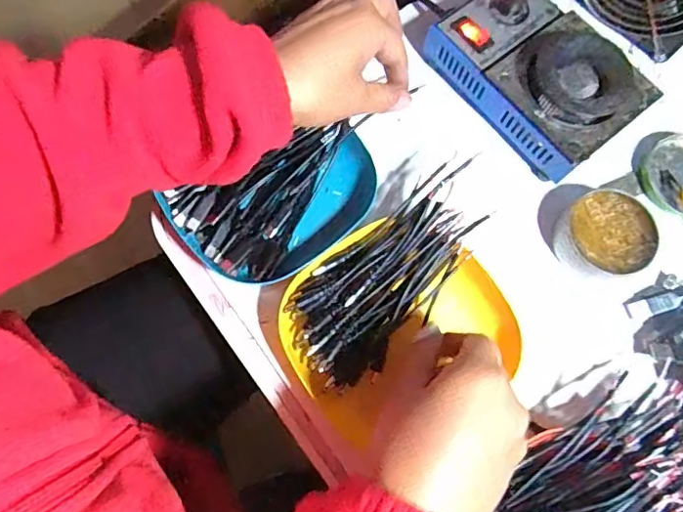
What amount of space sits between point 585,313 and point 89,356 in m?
0.412

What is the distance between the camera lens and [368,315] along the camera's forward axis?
0.362m

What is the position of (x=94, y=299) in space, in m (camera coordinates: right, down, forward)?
(-0.222, 0.039, 0.486)

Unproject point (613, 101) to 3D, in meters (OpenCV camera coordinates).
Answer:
(0.185, -0.106, 0.379)

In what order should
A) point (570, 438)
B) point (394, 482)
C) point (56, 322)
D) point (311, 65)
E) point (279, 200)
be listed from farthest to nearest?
point (56, 322) > point (279, 200) > point (570, 438) > point (311, 65) > point (394, 482)

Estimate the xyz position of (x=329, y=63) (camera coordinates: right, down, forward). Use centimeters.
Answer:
(-0.7, -11.1, 31.3)

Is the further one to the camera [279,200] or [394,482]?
[279,200]

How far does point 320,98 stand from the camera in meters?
0.315

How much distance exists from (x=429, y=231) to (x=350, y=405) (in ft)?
0.415

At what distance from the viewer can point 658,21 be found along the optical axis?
435 mm

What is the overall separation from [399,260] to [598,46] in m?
0.207

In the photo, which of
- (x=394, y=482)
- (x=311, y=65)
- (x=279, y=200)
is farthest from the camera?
(x=279, y=200)

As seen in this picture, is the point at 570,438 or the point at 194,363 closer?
the point at 570,438

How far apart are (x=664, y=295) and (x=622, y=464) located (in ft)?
0.417

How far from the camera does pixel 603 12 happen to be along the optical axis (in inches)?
18.01

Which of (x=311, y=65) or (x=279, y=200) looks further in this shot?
(x=279, y=200)

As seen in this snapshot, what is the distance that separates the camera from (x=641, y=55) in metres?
0.469

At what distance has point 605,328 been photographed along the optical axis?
15.62 inches

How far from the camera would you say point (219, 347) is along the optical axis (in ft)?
1.654

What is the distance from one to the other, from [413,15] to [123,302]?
0.356 m

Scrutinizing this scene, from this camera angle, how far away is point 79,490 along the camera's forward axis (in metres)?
0.243

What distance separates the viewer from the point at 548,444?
341 mm

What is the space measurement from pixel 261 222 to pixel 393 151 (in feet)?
0.382
